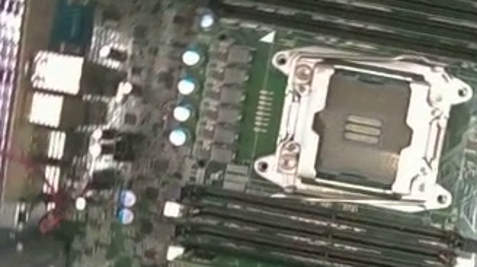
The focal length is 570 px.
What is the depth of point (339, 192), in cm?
30.1
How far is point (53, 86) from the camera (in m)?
0.274
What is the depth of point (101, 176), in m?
0.302
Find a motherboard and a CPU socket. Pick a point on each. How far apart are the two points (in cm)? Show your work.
Motherboard: at (327, 132), depth ≈ 29.9 cm
CPU socket: at (362, 118), depth ≈ 29.8 cm
Difference in the image plane ≈ 2.0 cm
Depth difference = 29.9 - 29.8 = 0.1 cm
Straight-line distance = sqrt(difference in the image plane^2 + depth difference^2) = sqrt(2.0^2 + 0.1^2) = 2.0 cm
